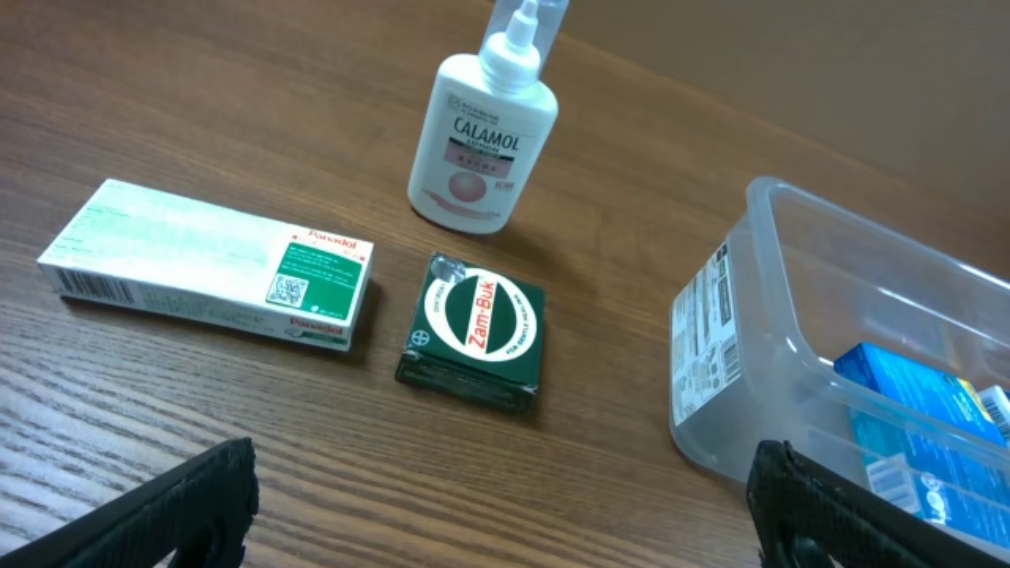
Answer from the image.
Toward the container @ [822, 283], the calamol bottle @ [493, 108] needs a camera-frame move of 0.196 m to the right, 0.083 m down and 0.062 m forward.
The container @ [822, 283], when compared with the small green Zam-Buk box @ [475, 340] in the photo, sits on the right.
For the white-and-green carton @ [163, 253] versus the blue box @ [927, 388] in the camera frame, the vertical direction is up.
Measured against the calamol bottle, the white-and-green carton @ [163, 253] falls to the left in the image.
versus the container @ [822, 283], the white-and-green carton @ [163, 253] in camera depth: closer
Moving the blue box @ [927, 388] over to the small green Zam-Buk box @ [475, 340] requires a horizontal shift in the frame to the left.
